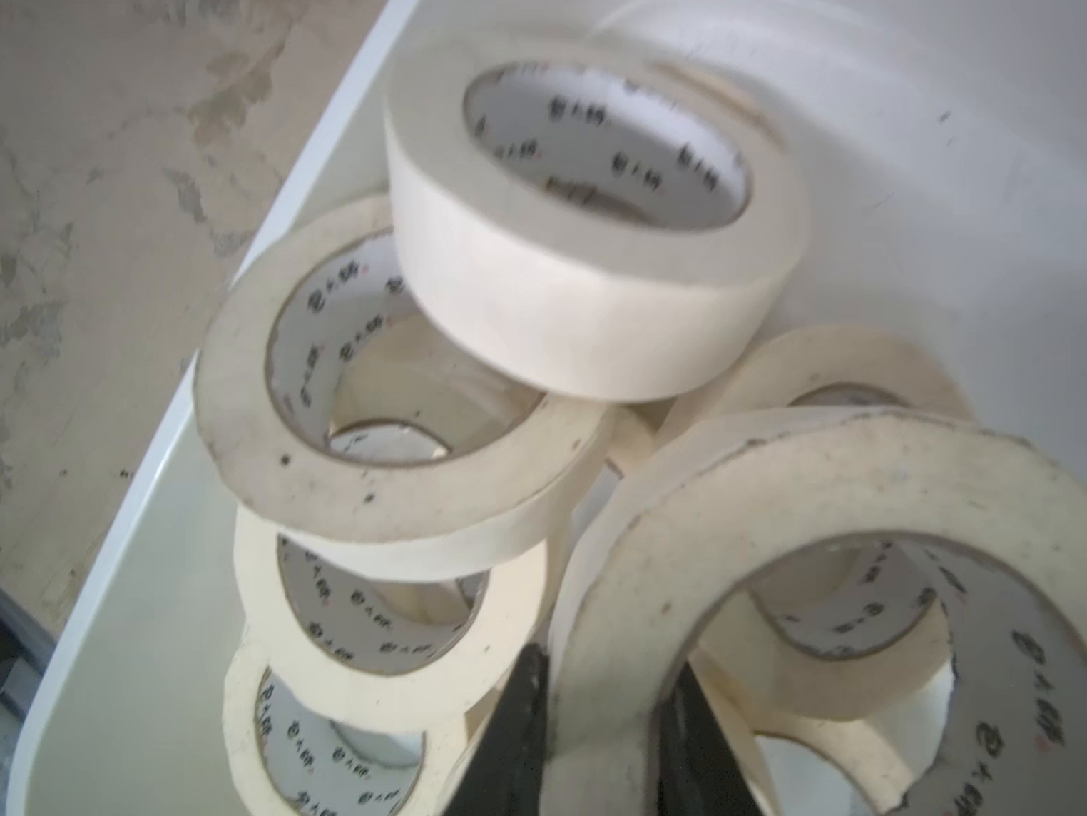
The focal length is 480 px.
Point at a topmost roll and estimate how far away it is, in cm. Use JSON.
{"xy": [579, 243], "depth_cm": 10.2}
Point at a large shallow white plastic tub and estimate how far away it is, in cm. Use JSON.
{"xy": [1040, 136], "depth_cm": 19.2}
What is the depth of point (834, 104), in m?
0.212
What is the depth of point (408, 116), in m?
0.114
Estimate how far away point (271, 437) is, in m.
0.119
